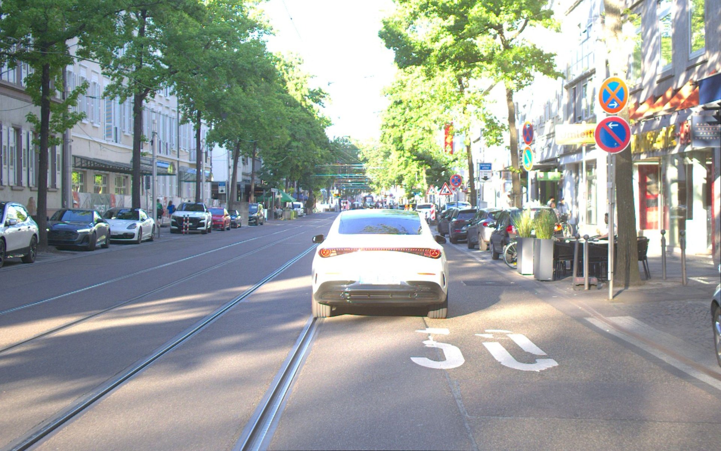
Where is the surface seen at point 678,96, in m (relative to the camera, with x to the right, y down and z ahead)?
(8.85, -3.42, 35.61)

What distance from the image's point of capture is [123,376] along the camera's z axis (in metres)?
11.5

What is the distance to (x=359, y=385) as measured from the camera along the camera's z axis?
35.5ft

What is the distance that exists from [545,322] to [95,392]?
7742 millimetres

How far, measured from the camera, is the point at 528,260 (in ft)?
102

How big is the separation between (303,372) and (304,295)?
936 cm

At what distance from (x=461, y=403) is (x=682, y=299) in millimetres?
10646

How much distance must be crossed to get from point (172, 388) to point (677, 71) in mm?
28233

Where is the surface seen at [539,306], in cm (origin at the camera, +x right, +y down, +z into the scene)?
(273, 127, 1943)

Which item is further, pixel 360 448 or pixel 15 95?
pixel 15 95

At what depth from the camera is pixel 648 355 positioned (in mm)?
13311

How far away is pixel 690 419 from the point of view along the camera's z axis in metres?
9.21

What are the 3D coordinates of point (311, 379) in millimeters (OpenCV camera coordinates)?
(-410, 1390, 11399)

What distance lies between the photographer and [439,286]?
632 inches

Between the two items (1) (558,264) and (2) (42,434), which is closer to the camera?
(2) (42,434)

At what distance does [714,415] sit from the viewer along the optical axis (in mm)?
9340

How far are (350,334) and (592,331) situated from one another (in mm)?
2994

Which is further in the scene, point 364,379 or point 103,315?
point 103,315

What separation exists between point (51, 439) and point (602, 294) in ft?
45.2

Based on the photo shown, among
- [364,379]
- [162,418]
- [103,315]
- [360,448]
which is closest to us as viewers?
[360,448]

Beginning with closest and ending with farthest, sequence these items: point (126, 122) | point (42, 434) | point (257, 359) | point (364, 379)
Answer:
point (42, 434)
point (364, 379)
point (257, 359)
point (126, 122)

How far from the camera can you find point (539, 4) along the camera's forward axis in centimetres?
3919

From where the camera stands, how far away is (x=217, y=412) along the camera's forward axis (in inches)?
373
